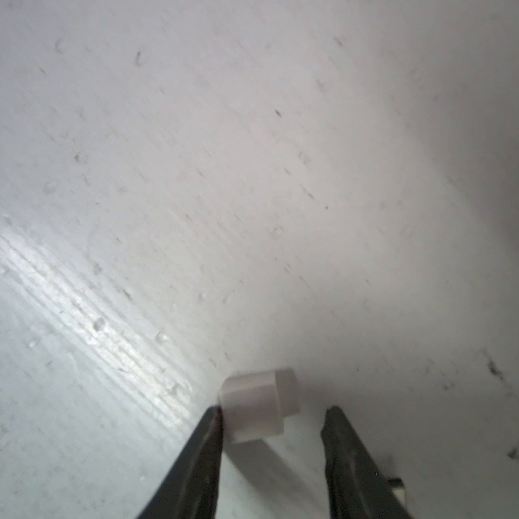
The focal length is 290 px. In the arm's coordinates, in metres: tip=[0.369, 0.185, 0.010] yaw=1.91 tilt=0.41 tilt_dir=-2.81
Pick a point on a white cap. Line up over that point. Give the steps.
White cap: pixel (256, 407)
Going straight down, the gripper lands at: (275, 423)
Offset right in the image ≈ -0.006 m
Offset up in the image ≈ 0.007 m
Image right, in the arm's axes = (cos(yaw), sin(yaw)) = (cos(1.91), sin(1.91)) = (-0.333, 0.943)
Image up, in the arm's axes = (-sin(yaw), cos(yaw)) = (-0.943, -0.333)
Move = offset right × image right + offset up × image up = -0.006 × (-0.333, 0.943) + 0.007 × (-0.943, -0.333) = (-0.005, -0.008) m
Goal = tip + move = (0.369, 0.185) + (-0.005, -0.008) = (0.364, 0.177) m
Distance to move = √((-0.005)² + (-0.008)²) = 0.009 m
Lined up to begin with (within 0.02 m)? 0.009 < 0.02, so yes
